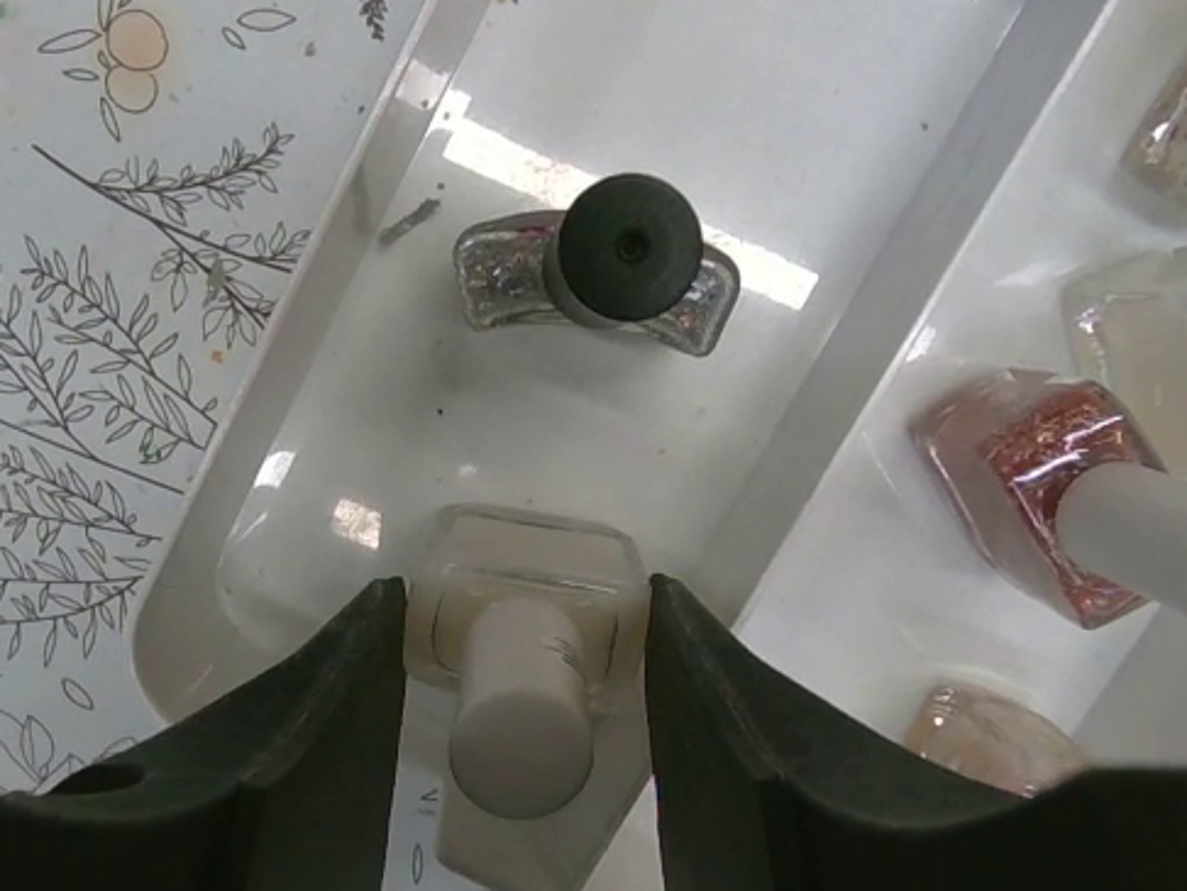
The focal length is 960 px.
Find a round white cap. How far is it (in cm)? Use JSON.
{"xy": [521, 743], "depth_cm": 10.1}
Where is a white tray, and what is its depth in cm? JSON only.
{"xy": [890, 79], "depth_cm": 15.7}
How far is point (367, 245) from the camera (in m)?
0.16
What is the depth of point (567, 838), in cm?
15.4
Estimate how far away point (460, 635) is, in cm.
13.1
